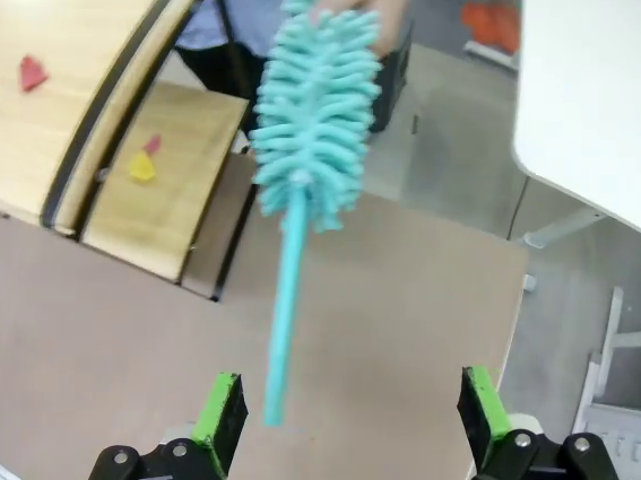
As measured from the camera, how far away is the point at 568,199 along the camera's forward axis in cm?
151.7

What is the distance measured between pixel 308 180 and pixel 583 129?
0.613m

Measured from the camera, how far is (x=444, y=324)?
51.6 centimetres

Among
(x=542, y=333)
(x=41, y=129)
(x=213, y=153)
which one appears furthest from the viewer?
(x=542, y=333)

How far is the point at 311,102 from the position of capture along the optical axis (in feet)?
0.856

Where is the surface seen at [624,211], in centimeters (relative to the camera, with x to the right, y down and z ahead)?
(53.3, -5.6, 57.6)

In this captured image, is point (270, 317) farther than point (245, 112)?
Yes

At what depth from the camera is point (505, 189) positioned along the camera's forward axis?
59.82 inches

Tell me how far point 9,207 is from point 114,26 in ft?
0.420

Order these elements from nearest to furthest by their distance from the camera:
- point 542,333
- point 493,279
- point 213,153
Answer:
point 213,153, point 493,279, point 542,333

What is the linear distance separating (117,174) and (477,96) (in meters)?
1.629

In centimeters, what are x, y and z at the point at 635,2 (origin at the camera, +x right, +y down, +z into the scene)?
(85.2, -66.3, 72.8)

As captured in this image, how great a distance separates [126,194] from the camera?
1.242ft

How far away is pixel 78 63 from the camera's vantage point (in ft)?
0.672

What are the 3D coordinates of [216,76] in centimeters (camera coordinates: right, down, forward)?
(-20.1, -31.9, 73.2)

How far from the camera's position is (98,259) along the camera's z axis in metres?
0.523

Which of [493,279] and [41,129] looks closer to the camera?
[41,129]

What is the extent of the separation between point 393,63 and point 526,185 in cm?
78.9

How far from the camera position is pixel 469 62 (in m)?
1.671

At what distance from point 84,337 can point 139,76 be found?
43.5 cm

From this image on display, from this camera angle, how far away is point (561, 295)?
1414 mm

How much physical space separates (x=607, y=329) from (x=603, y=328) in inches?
1.09

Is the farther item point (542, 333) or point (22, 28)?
point (542, 333)
